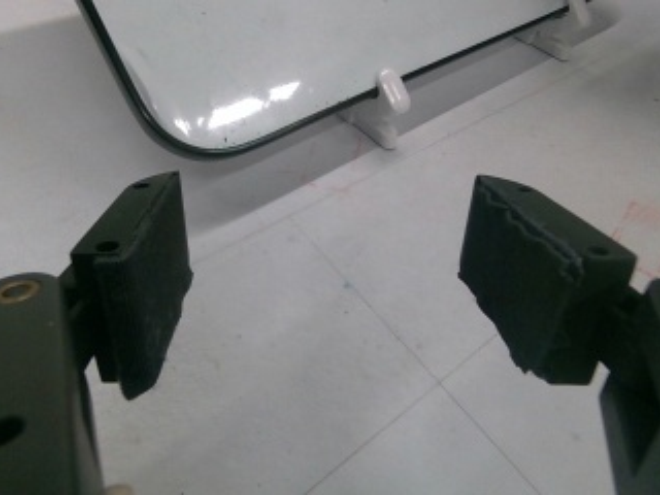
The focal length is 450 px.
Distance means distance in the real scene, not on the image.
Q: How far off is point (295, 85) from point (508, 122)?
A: Measured in 3D, the distance from point (508, 122) to point (295, 85) is 14.0 cm.
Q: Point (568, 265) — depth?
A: As far as I can tell, point (568, 265) is 8.1 cm from the camera.
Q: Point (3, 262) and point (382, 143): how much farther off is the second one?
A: From the viewpoint, point (382, 143) is farther than point (3, 262) by approximately 7.0 cm.
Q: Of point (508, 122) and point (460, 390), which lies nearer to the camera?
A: When point (508, 122) and point (460, 390) are compared by distance to the camera, the closer is point (460, 390).
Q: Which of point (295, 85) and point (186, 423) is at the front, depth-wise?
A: Out of point (295, 85) and point (186, 423), closest to the camera is point (186, 423).
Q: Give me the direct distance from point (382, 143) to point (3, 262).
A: A straight line from point (382, 143) to point (3, 262) would be 18.1 cm long.
